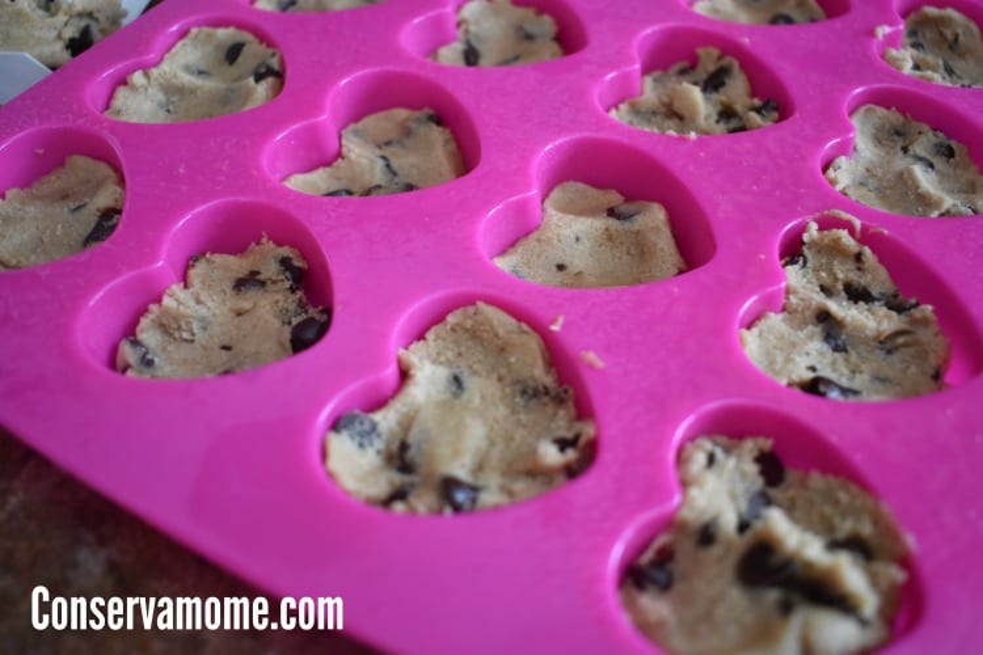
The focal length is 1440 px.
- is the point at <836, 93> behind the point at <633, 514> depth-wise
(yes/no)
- yes
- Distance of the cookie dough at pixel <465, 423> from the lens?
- 26.6 centimetres
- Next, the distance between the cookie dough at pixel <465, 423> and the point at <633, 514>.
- 3.9 centimetres
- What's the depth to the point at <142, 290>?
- 28.3 centimetres
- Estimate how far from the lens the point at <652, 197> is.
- 31.3 centimetres
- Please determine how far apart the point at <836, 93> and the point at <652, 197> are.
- 5.1 centimetres
